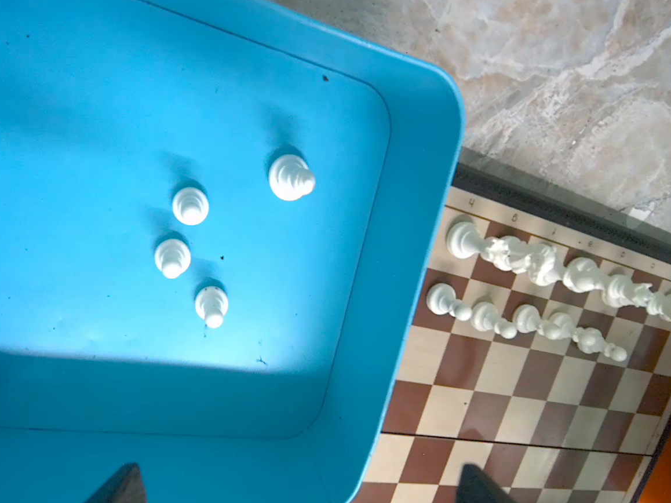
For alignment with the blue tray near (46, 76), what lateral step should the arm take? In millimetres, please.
left: 96
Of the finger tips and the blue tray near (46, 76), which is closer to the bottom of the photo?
the finger tips
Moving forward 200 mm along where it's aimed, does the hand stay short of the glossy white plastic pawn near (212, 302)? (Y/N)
N
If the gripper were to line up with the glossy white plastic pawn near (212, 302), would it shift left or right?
left
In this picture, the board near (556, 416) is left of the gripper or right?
right
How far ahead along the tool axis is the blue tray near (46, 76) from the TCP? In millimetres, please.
105
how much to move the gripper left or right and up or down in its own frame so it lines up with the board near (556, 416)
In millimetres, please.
right: 176 / down: 119
